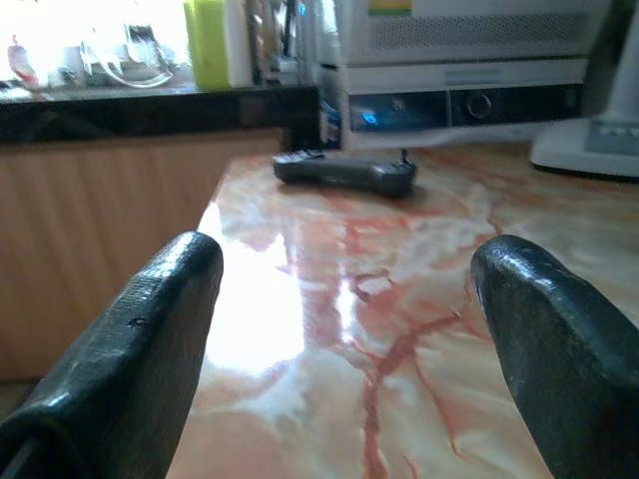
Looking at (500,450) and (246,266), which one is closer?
(500,450)

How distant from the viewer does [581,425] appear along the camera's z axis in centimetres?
6.3

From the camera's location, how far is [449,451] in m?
0.180

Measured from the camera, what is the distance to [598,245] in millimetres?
355

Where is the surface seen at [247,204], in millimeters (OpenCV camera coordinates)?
(-92, -42, 508)

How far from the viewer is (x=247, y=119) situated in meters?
0.914

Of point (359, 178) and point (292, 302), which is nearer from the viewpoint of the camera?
point (292, 302)

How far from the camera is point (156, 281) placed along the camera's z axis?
0.248 feet

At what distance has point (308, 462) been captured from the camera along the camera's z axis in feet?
0.585

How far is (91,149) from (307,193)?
25.18 inches

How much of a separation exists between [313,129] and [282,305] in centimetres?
70.8

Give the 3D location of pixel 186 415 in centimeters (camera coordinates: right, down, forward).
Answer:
(-2.7, 3.5, 8.0)

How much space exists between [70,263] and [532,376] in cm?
116.8

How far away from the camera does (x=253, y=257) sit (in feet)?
1.199

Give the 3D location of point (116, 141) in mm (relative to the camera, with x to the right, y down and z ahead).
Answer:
(-458, -217, 910)

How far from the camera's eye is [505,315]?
3.42 inches

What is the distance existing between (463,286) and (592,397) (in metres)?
0.254

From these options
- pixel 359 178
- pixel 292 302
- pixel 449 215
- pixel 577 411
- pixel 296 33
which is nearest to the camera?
pixel 577 411

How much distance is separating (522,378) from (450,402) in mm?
139

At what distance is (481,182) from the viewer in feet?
1.793

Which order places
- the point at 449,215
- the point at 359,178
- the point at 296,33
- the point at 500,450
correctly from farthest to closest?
the point at 296,33, the point at 359,178, the point at 449,215, the point at 500,450

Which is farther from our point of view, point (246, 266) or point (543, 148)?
point (543, 148)

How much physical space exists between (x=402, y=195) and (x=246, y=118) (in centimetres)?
53.4
